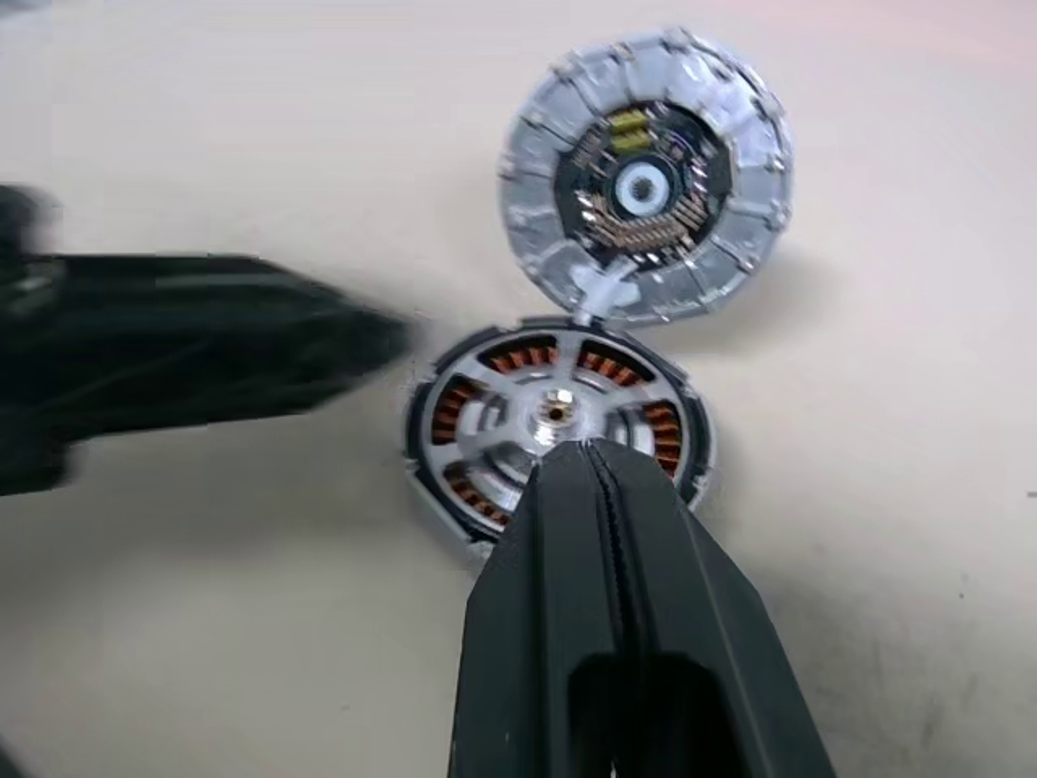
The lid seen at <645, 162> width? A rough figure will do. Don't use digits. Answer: Nine centimetres.
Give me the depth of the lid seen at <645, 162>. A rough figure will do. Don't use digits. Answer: Twenty centimetres.
